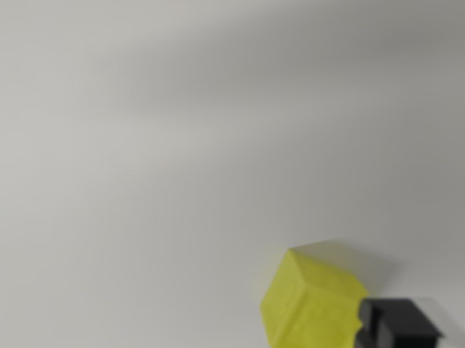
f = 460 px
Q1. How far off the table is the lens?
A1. The camera is at 32.6 cm.

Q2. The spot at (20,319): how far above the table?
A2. Its height is 0.0 cm.

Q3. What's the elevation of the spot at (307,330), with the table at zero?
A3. Its height is 5.4 cm.

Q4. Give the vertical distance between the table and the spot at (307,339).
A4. Its height is 5.4 cm.

